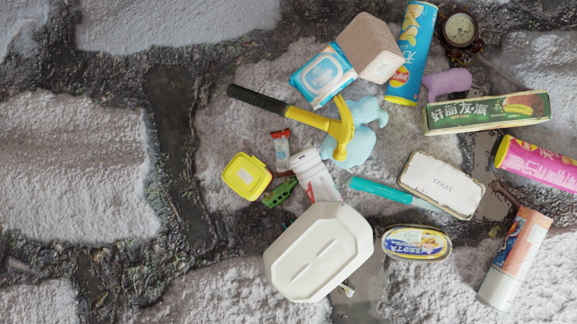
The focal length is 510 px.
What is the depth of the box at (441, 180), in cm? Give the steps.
Endpoints: (404, 165), (478, 205)
True span ≈ 17.5 cm
Apparent span = √((478 - 404)² + (205 - 165)²) = 84 px
Distance from the camera = focal length × true span / apparent span = 510 × 17.5 / 84 = 106.2 cm
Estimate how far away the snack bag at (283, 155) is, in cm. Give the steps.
Endpoints: (279, 130), (286, 175)
True span ≈ 10.0 cm
Apparent span = √((286 - 279)² + (175 - 130)²) = 46 px
Distance from the camera = focal length × true span / apparent span = 510 × 10.0 / 46 = 110.9 cm
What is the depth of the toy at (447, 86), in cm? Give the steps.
Endpoints: (427, 89), (471, 75)
True span ≈ 9.8 cm
Apparent span = √((471 - 427)² + (89 - 75)²) = 46 px
Distance from the camera = focal length × true span / apparent span = 510 × 9.8 / 46 = 108.7 cm
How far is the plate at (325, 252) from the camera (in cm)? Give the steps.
Endpoints: (277, 290), (359, 213)
True span ≈ 23.0 cm
Apparent span = √((359 - 277)² + (290 - 213)²) = 112 px
Distance from the camera = focal length × true span / apparent span = 510 × 23.0 / 112 = 104.7 cm
